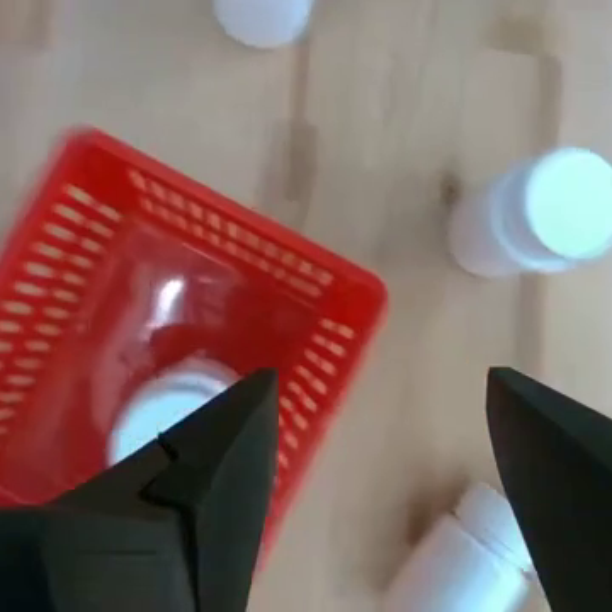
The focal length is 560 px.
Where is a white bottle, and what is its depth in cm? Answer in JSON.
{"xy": [544, 221], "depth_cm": 17.6}
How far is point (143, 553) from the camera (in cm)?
4.7
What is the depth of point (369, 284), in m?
0.178
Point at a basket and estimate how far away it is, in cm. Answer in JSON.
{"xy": [0, 439], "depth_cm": 20.9}
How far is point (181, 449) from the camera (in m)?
0.070
